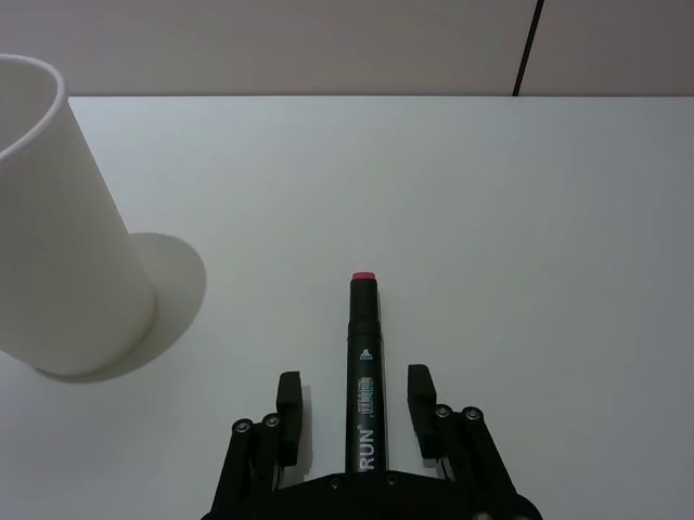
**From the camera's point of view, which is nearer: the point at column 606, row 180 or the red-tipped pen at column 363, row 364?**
the red-tipped pen at column 363, row 364

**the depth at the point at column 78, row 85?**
35.5 cm

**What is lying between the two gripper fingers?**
A black marker with a pinkish-red end lies between them.

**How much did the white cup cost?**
The photo can't tell me what the cup cost.

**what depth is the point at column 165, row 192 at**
28.0 cm

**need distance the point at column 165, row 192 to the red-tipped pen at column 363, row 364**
18.5 cm

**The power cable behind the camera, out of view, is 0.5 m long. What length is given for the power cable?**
0.5 m

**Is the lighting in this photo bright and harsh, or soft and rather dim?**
Soft and rather dim

